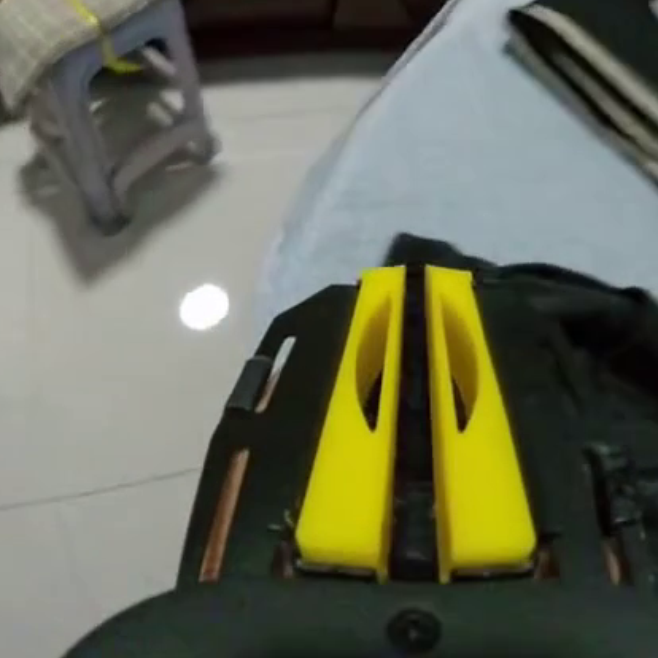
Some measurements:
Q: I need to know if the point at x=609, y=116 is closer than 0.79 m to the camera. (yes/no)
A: Yes
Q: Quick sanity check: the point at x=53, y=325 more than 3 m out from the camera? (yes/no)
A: No
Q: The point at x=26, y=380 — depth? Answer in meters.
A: 1.043
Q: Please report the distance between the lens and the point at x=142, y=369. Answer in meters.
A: 1.083
